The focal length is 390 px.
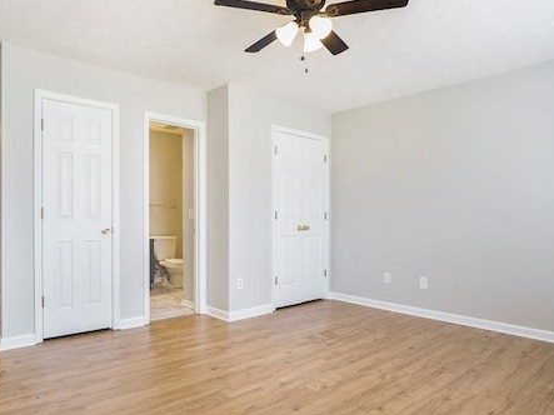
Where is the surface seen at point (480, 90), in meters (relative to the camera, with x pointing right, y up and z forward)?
(1.93, 1.11, 4.09)

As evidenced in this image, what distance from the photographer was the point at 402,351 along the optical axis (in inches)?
126

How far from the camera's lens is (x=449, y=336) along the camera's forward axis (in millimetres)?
3666

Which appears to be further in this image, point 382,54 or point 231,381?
point 382,54

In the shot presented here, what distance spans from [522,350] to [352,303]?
1.94 meters

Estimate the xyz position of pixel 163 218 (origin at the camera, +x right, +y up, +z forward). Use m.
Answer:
(-1.88, -0.17, 6.27)

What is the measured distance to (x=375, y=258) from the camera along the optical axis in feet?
15.9

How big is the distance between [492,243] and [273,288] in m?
2.20

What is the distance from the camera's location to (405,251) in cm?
460

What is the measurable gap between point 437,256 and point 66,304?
369 cm

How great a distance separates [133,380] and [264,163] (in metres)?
2.69

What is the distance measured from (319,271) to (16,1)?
13.3ft

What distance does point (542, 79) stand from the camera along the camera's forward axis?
3.76m

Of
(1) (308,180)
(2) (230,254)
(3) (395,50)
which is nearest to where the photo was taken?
(3) (395,50)

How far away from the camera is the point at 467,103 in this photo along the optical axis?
418cm

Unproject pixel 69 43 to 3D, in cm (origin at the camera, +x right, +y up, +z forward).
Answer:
(-161, 128, 294)

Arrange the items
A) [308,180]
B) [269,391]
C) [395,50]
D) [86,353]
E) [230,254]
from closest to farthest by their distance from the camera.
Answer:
[269,391] < [86,353] < [395,50] < [230,254] < [308,180]

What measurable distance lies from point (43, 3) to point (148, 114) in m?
1.46

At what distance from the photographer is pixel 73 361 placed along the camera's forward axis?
2.64m

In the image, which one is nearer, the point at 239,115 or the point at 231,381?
the point at 231,381

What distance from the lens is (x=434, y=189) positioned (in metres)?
4.41

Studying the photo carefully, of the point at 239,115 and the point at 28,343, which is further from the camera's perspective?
the point at 239,115

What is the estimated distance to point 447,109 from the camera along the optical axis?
4.32 meters
